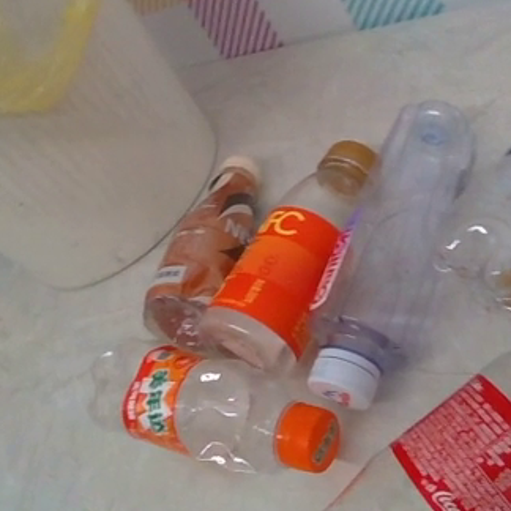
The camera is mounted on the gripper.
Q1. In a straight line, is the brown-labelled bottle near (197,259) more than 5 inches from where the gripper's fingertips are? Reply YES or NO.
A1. YES

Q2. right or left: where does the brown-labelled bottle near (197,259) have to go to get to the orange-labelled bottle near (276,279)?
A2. right

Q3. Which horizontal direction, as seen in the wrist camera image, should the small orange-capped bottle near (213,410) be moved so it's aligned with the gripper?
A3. right

